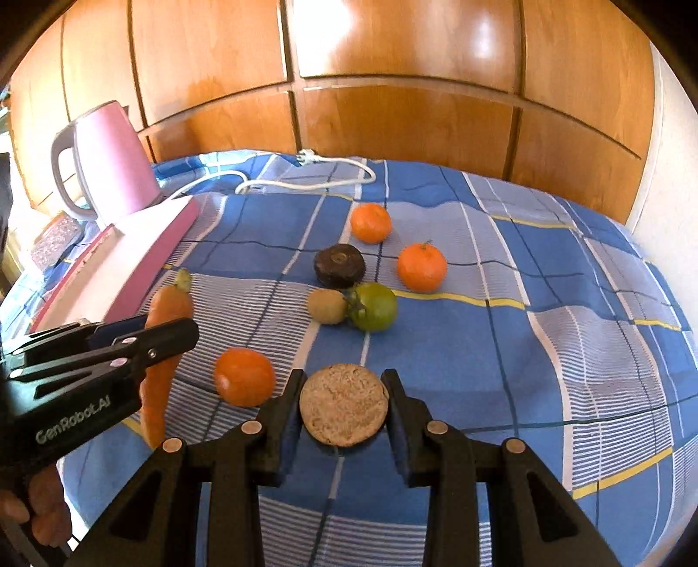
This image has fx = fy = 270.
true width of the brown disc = 3.2 cm
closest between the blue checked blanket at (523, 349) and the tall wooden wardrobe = the blue checked blanket
